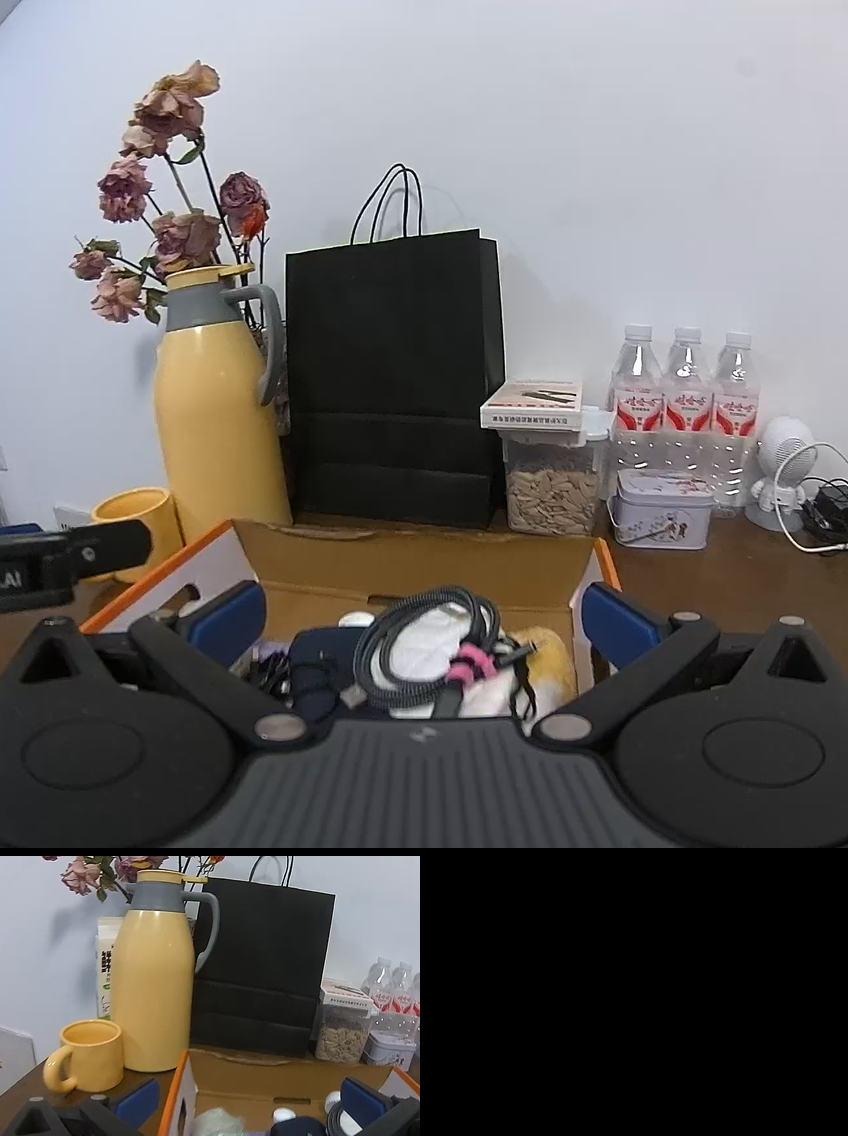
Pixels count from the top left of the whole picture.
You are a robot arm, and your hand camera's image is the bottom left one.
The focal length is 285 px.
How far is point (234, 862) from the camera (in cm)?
58.1
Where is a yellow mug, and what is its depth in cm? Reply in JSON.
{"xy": [89, 1056], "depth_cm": 33.5}
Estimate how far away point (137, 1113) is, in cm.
11.1
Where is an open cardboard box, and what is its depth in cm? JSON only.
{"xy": [244, 1071], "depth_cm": 39.5}
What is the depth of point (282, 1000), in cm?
54.7
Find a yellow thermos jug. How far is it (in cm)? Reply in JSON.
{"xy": [155, 983], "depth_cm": 39.9}
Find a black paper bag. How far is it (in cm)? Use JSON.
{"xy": [264, 968], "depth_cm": 53.8}
